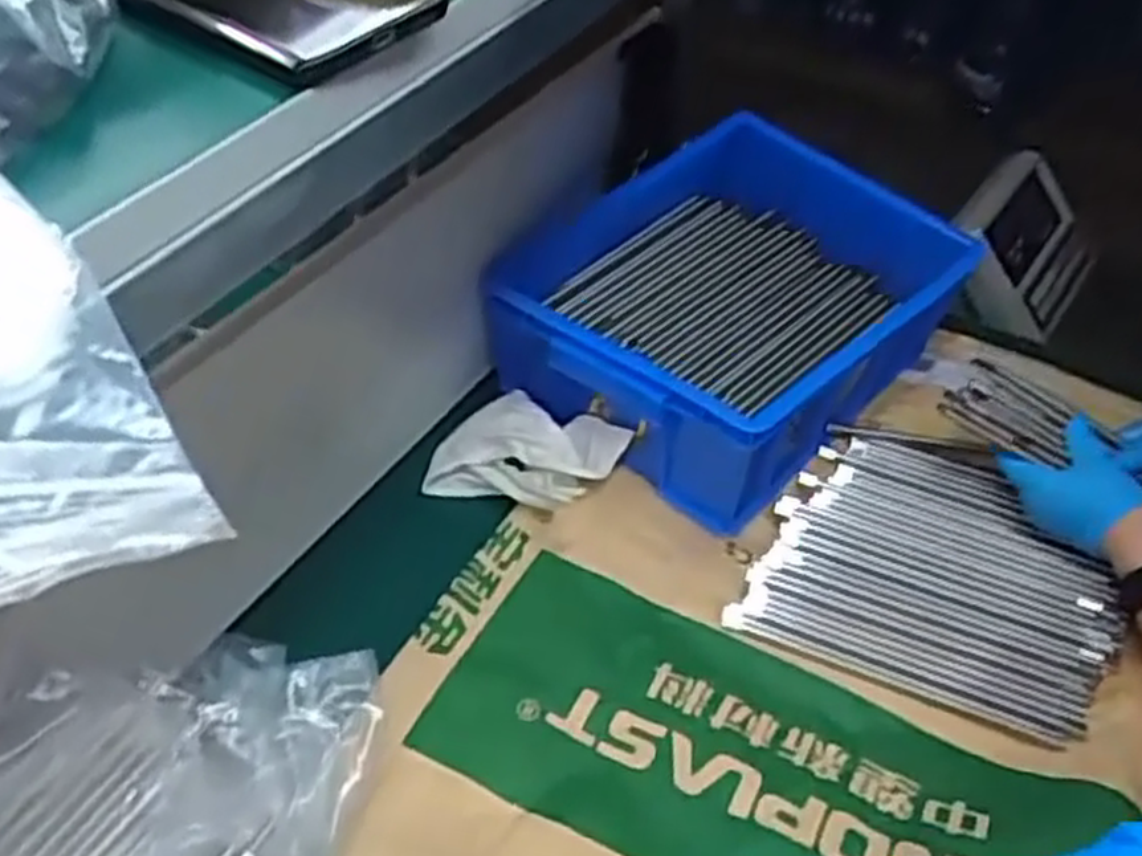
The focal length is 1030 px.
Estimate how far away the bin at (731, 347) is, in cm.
89.2
